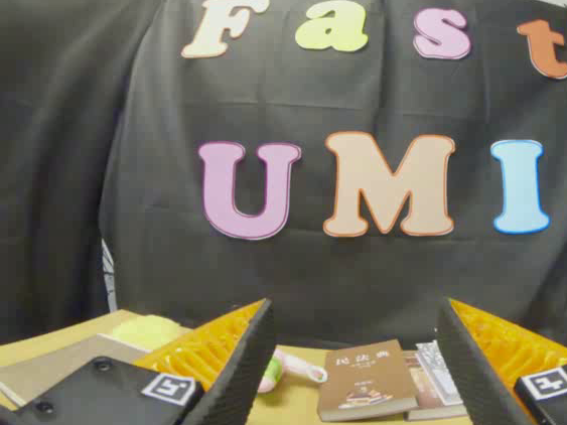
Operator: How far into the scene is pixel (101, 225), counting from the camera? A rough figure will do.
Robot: Around 104 cm
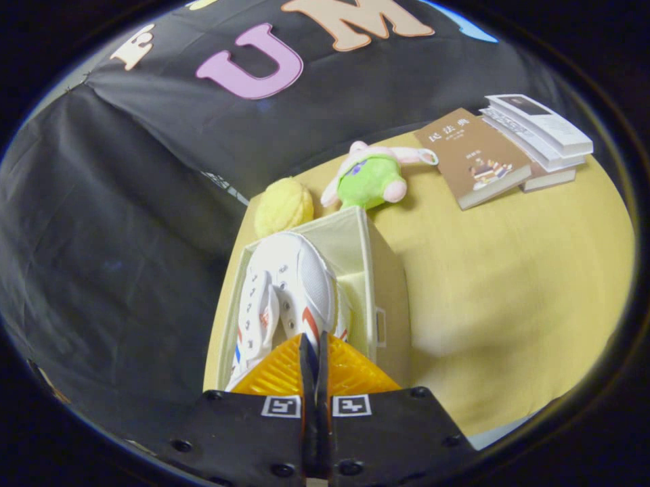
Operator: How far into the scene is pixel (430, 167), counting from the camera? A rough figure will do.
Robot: Around 43 cm
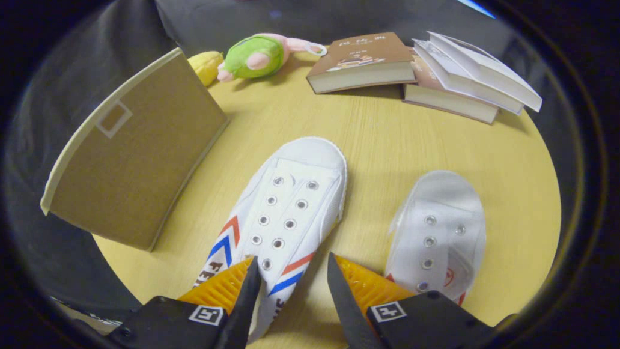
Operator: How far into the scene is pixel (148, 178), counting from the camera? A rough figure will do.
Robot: Around 19 cm
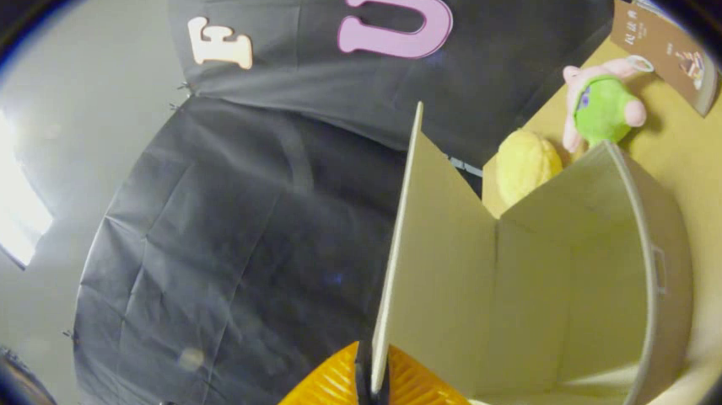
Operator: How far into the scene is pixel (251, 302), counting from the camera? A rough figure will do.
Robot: Around 63 cm
